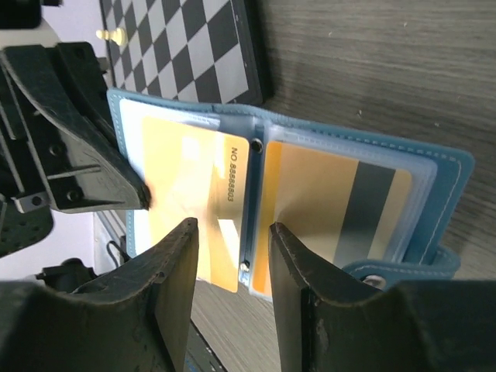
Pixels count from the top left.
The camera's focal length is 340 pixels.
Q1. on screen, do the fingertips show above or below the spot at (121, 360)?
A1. Above.

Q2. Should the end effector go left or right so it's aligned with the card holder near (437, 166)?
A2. Right.

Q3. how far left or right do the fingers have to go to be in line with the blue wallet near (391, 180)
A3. Right by 5.6 cm.

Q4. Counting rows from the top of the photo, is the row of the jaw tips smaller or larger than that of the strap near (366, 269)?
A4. Smaller.

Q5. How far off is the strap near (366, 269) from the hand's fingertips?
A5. 5.9 cm.

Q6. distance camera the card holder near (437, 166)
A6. 11.0 cm.

